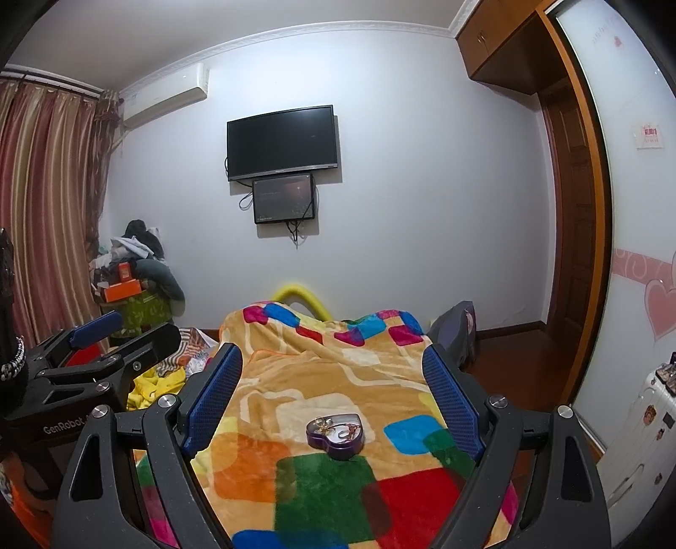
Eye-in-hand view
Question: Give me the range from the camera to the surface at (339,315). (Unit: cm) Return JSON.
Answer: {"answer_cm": 182.1}

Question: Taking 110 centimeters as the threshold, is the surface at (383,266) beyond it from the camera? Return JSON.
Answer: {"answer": true}

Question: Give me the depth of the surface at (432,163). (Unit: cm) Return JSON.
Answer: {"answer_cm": 154.4}

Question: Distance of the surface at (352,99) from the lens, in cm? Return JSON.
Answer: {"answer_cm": 147.1}

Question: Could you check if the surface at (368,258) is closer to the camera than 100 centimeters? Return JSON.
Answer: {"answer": false}

